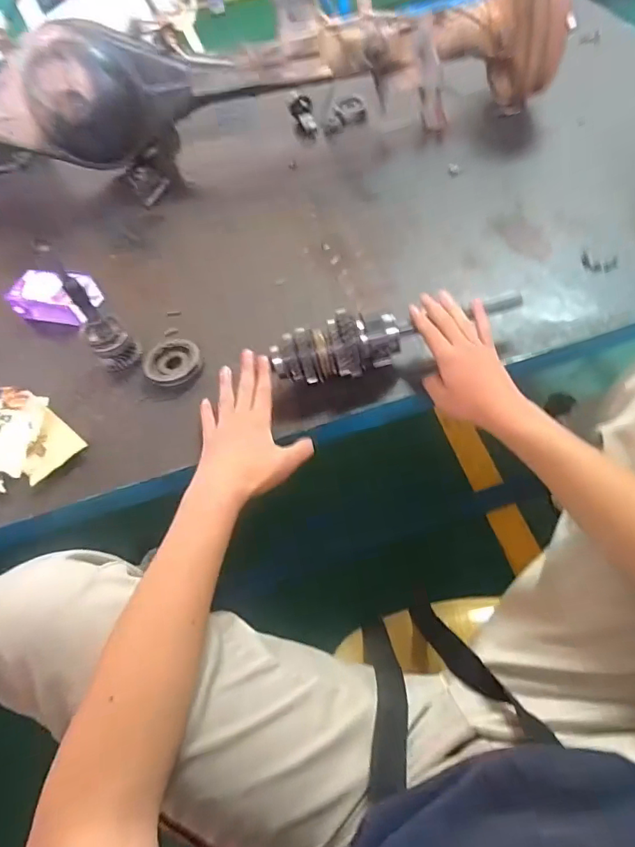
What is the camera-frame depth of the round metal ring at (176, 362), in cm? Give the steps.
Edges: (142, 363), (203, 363)
True size parallel to the image plane ≈ 7.8 cm
Size in the image = 203 − 142 = 61 px
Focal length ≈ 480 px
Depth = focal length × true size ÷ size in the image = 480 × 7.8 ÷ 61 = 61.4 cm
